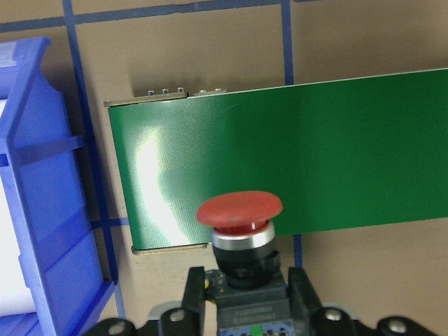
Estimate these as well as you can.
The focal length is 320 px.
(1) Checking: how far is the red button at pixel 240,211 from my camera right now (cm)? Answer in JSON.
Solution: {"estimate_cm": 13.9}
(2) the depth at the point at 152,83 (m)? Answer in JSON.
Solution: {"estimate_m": 0.374}
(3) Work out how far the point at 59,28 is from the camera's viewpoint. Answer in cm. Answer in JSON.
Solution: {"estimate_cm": 36.1}
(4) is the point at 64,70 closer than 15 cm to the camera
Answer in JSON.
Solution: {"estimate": false}
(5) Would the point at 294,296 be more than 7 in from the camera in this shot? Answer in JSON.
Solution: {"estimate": false}
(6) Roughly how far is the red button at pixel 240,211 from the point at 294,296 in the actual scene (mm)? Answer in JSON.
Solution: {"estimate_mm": 40}
